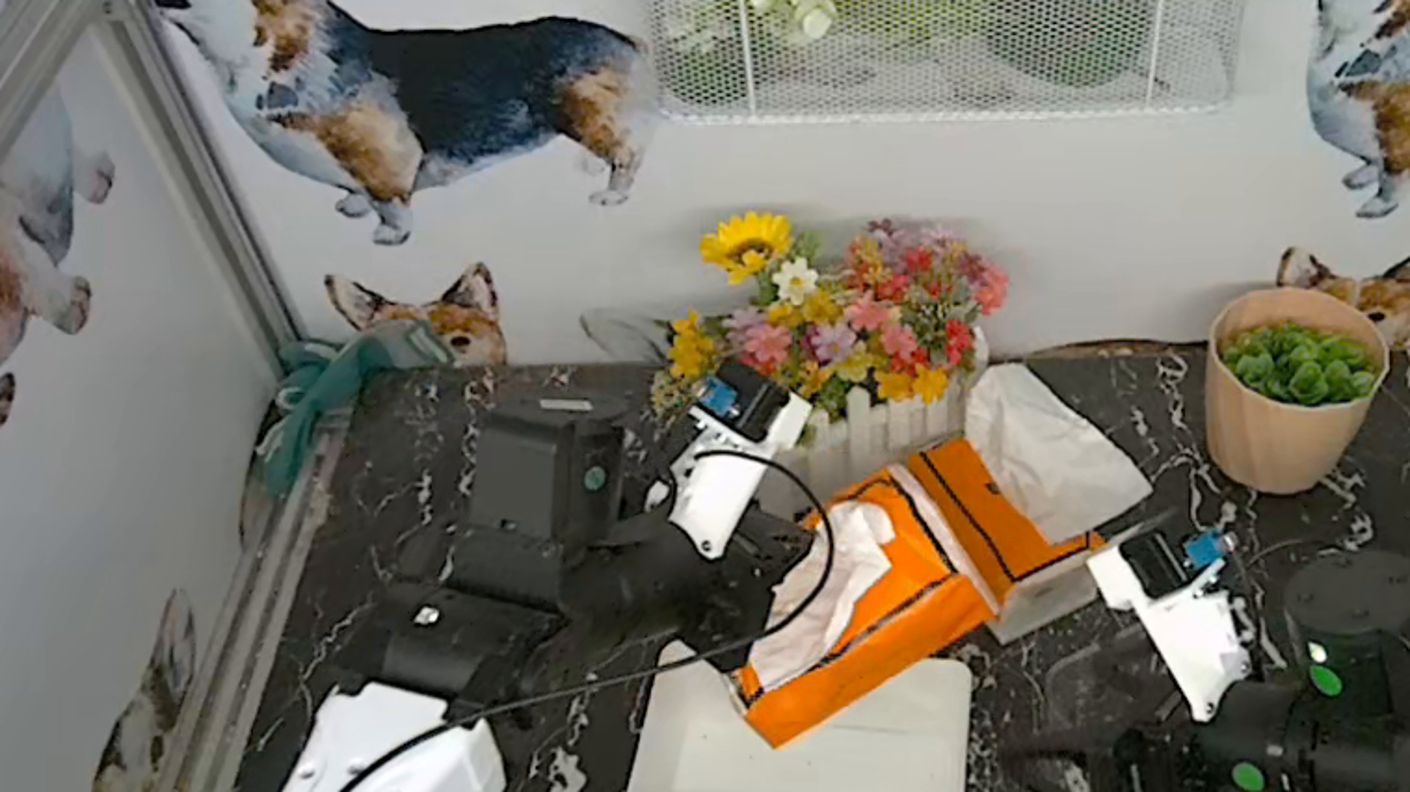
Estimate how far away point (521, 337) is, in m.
1.262
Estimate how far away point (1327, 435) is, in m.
1.077
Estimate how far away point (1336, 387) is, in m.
1.046
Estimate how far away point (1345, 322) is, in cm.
111.5
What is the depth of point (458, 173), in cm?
112.4
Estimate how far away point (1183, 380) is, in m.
1.240
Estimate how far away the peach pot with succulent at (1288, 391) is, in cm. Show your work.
Opposite edges: (1200, 391), (1375, 391)
Actual size ≈ 12.9 cm
Size in the image = 1375 - 1200 = 175 px
Focal length ≈ 1390 px
Distance from the camera = focal length · actual size / size in the image = 1390 · 12.9 / 175 = 102.5 cm
